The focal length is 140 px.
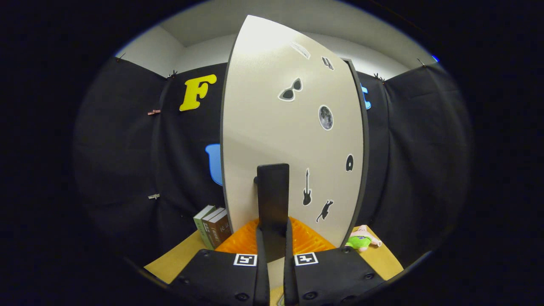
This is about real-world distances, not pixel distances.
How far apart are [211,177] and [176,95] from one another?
751 millimetres

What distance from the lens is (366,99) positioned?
72.4 cm

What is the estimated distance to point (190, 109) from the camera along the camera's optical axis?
738mm

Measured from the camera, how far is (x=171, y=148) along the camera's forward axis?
73.3cm

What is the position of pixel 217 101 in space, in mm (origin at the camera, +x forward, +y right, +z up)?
(734, -354, 401)

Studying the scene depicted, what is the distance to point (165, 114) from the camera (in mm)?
735

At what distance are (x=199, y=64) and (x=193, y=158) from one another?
0.856 meters

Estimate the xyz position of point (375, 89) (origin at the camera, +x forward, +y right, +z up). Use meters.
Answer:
(0.710, 0.737, 0.585)

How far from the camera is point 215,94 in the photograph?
0.731 m

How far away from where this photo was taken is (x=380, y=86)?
704mm

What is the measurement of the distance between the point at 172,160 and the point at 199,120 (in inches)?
13.89

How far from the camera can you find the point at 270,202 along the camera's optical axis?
0.128 meters

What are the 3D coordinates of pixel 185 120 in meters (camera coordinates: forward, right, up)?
(0.738, -0.586, 0.287)

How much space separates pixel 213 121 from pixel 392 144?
1214mm

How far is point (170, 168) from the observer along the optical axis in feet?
2.465

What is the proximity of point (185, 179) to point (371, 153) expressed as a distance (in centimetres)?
120.9

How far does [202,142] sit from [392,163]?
1.287m

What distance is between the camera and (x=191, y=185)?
0.745 m
